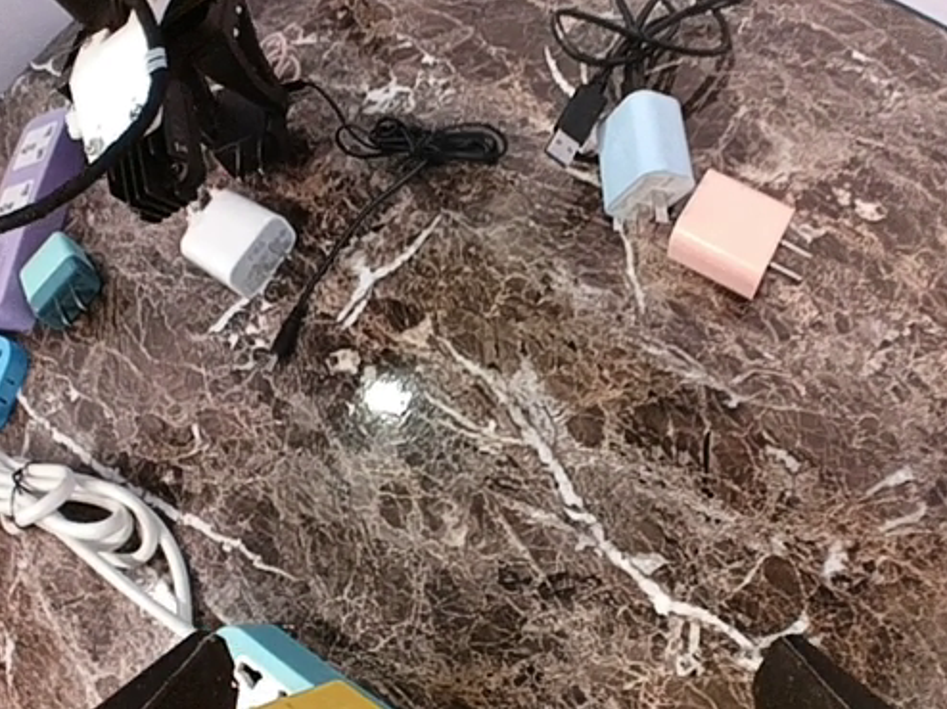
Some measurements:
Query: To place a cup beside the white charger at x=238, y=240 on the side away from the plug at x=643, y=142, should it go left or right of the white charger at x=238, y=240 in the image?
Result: left
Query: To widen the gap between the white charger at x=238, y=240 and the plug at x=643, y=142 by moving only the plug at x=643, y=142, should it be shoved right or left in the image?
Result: right
